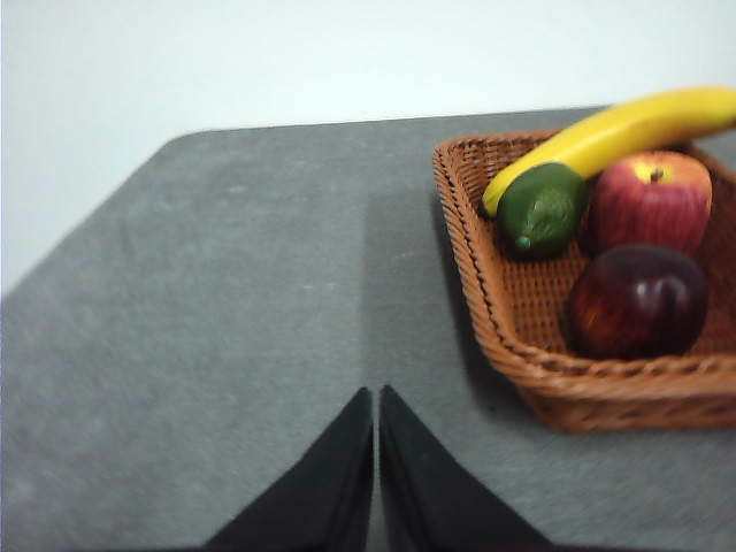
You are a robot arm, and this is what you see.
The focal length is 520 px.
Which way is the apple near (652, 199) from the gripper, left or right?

Right.

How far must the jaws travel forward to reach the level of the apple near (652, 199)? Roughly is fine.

Around 20 centimetres.

